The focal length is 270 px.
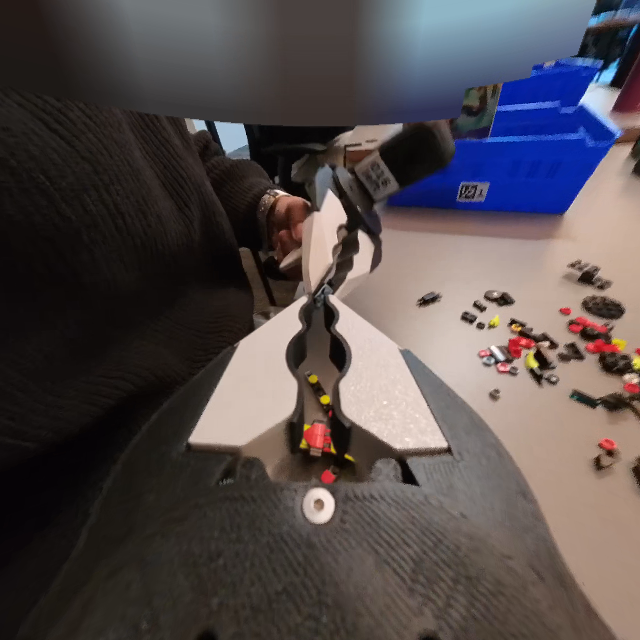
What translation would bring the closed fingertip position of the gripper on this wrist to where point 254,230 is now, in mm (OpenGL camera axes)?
(-76, 90, -158)

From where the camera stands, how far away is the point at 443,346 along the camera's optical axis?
261 mm

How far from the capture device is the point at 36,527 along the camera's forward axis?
0.491ft

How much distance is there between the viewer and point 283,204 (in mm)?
274

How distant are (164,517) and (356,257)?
0.595ft

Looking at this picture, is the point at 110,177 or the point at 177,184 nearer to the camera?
the point at 110,177

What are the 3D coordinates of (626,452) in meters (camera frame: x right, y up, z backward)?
(0.206, -0.089, -0.180)

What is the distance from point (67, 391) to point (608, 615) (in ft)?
1.010

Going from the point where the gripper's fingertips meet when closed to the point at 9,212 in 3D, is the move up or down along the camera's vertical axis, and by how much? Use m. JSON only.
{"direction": "up", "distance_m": 0.033}

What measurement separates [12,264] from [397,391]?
0.582ft

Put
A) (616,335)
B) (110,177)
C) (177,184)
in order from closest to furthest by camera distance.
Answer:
(110,177) < (177,184) < (616,335)

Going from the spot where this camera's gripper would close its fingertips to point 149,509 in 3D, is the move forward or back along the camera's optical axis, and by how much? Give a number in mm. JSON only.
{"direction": "back", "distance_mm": 100}

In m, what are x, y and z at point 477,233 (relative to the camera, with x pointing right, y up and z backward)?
(0.232, 0.127, -0.394)

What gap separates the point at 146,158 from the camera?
0.659 ft

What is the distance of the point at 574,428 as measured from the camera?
195mm

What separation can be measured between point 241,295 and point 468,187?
15.19 inches

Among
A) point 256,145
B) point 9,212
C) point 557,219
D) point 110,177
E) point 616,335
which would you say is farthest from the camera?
point 256,145

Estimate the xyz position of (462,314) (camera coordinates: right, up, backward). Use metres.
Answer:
(0.149, 0.006, -0.281)

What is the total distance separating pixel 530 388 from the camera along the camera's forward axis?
22.1 cm

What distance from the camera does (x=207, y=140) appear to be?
0.319m

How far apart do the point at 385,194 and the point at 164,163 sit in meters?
0.194

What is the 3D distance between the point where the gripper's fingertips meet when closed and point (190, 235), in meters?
0.152

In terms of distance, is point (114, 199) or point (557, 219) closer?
point (114, 199)

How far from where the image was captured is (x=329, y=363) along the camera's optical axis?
0.263m

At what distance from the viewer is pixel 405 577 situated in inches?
1.64

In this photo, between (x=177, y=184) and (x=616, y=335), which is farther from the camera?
(x=616, y=335)

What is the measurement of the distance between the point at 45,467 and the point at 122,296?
0.107 meters
